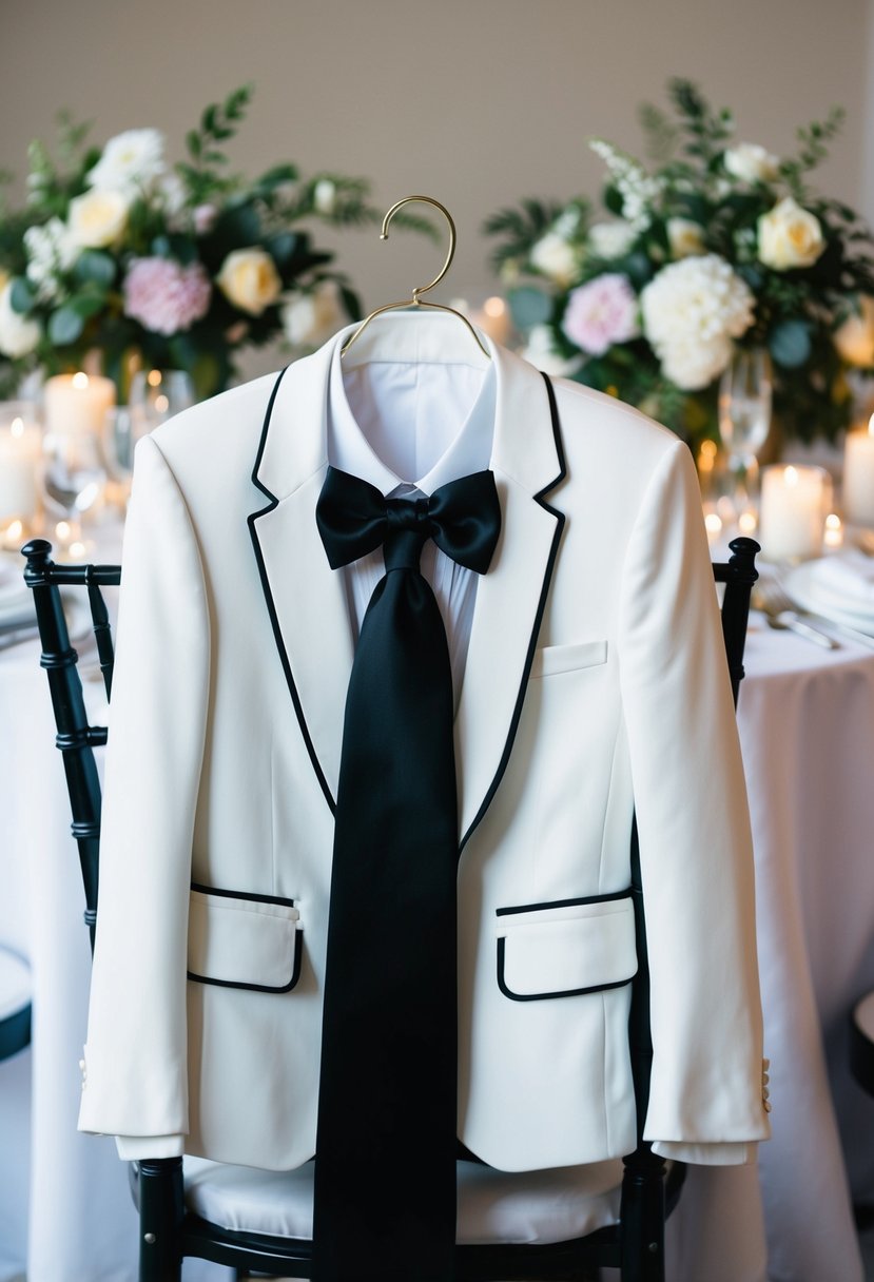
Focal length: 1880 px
If you measured from the camera, would the jacket sleeve at <147, 827> or the lit candle at <794, 510> be closer?
a) the jacket sleeve b) the lit candle
-> a)
Need depth of the white chair cushion at <477, 1200> from the camera.
a) 3.25 m b) 1.51 m
-> b)
Looking at this photo, is the wine glass at <744, 420> or the black bow tie at <409, 521> farther from where the picture was taken?
a) the wine glass b) the black bow tie
-> a)
